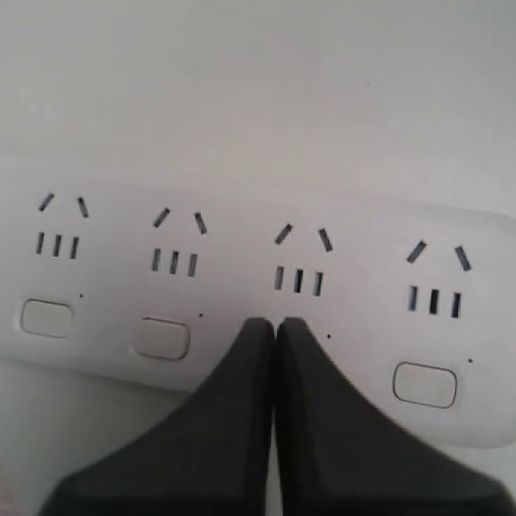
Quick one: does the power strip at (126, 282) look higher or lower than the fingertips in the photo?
higher
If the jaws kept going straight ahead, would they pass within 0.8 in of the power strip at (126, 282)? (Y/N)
N
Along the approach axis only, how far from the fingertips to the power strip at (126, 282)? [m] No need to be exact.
0.06 m
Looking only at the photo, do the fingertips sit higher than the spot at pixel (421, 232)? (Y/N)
N
